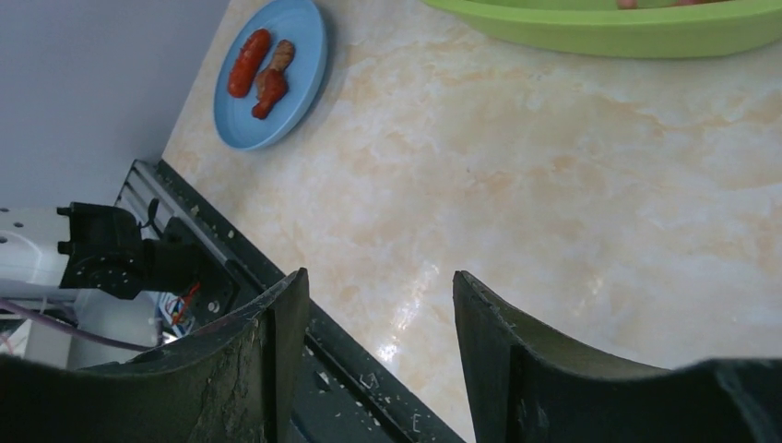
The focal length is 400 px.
Fingertips to the lime-green plastic tub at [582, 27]: how far? Report lengths in inches. Just the number.
7.3
